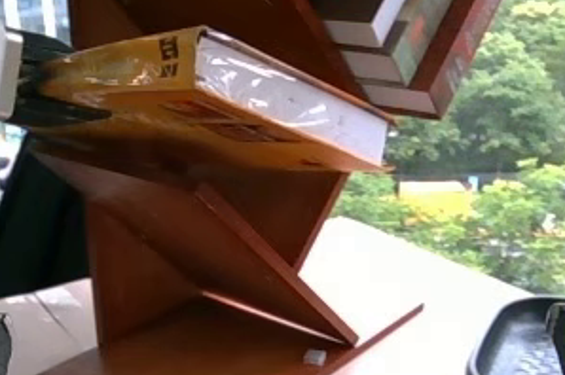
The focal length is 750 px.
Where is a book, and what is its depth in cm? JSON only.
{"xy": [194, 95], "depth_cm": 31.5}
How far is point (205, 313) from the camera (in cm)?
60.0
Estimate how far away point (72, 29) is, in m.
0.504
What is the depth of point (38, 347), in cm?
58.5
